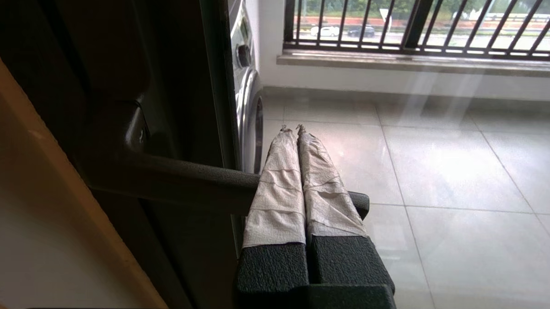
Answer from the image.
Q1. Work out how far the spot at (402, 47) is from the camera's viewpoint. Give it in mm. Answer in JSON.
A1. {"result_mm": 1924}

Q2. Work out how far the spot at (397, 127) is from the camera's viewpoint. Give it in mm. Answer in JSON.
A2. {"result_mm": 1778}

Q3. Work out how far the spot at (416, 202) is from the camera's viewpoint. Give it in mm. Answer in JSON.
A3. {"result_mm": 1420}

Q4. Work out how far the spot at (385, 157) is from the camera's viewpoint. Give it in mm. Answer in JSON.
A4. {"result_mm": 1617}

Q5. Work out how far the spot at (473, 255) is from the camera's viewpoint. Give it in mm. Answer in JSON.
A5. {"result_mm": 1241}

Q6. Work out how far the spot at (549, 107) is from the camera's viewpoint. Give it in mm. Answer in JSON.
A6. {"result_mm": 1895}

